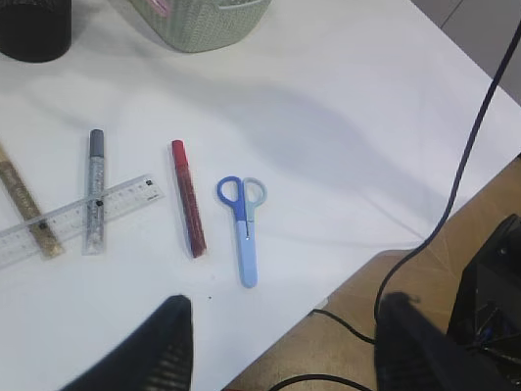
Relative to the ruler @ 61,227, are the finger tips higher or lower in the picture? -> lower
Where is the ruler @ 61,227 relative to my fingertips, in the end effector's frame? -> 188 mm left; 97 mm down; 275 mm forward
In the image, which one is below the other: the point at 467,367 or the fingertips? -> the point at 467,367
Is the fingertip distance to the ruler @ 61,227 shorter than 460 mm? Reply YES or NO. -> YES
